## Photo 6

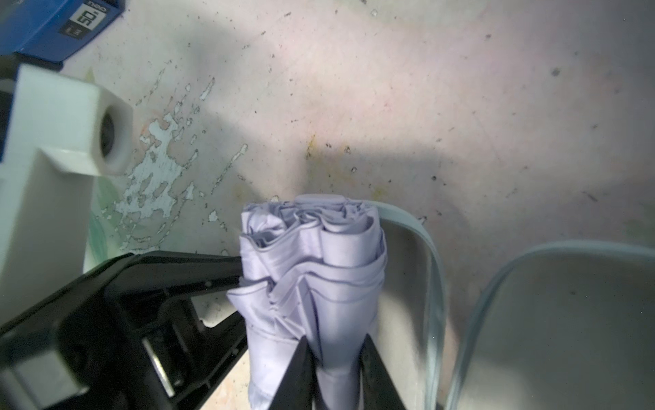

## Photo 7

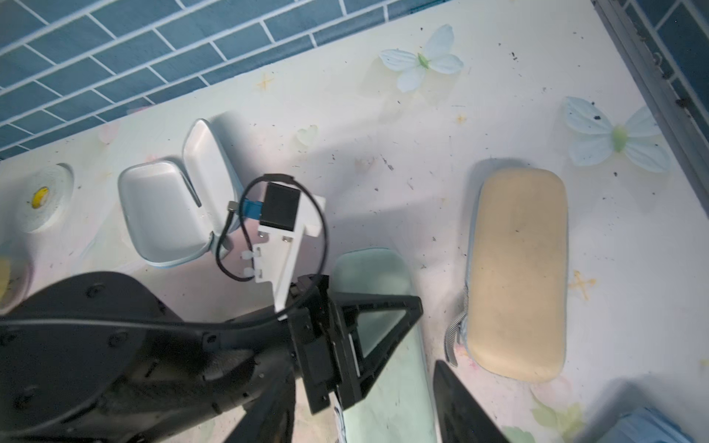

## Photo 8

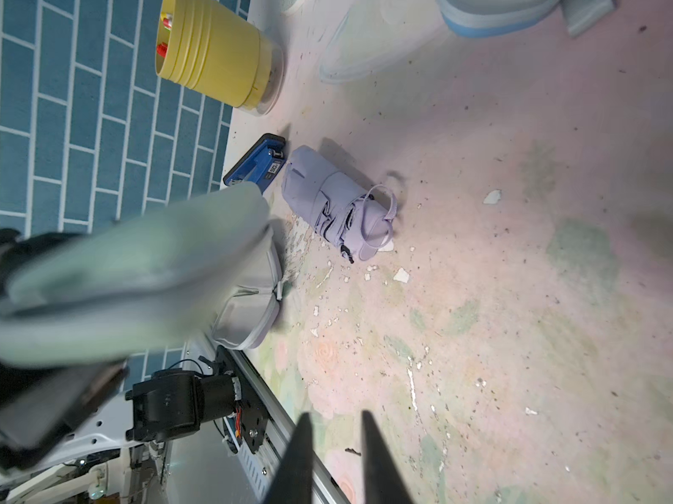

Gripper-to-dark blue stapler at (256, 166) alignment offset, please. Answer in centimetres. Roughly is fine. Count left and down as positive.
(12, -1)

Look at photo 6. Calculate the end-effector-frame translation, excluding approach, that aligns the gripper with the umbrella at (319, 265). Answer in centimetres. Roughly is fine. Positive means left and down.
(0, -4)

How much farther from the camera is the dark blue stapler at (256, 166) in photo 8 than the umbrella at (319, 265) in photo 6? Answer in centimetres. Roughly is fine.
36

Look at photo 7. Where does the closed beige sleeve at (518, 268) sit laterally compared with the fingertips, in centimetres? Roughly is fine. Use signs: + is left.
-14

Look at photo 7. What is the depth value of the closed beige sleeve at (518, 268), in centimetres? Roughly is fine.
21

